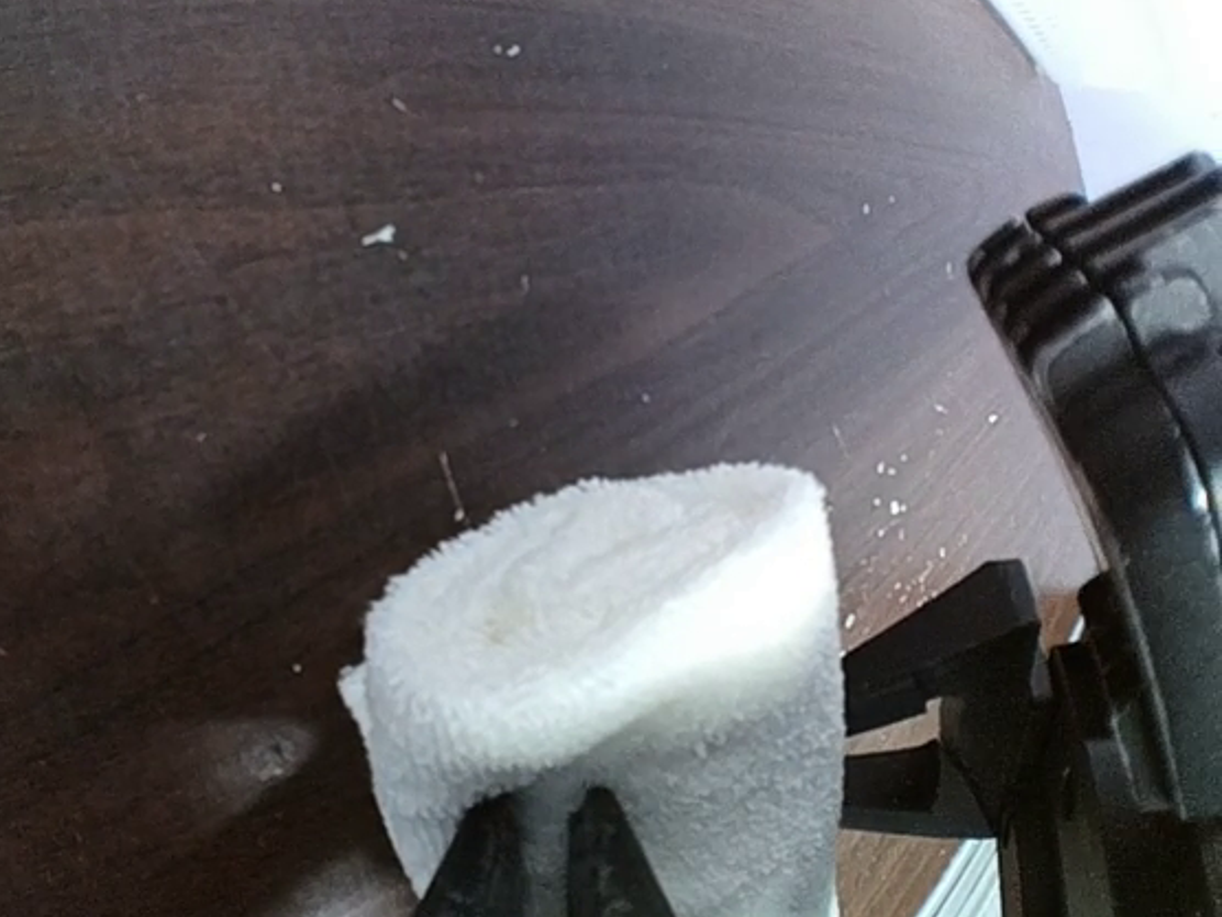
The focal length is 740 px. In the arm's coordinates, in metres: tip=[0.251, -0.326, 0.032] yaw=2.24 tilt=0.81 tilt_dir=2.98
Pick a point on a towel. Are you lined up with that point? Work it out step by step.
Towel: at (629, 636)
Going straight down, the gripper lands at: (544, 821)
Gap right in the picture ≈ 0.000 m
Gap up in the picture ≈ 0.029 m
Picture right, in the arm's axes = (cos(yaw), sin(yaw)) = (cos(2.24), sin(2.24)) = (-0.620, 0.784)
Picture up, in the arm's axes = (-sin(yaw), cos(yaw)) = (-0.784, -0.620)
Move = gap right × picture right + gap up × picture up = 0.000 × (-0.620, 0.784) + 0.029 × (-0.784, -0.620) = (-0.023, -0.018) m
Target = tip + move = (0.251, -0.326) + (-0.023, -0.018) = (0.228, -0.344) m
Length of the move = √((-0.023)² + (-0.018)²) = 0.029 m
Lined up (within 0.02 m)? 0.029 ≥ 0.02, so no
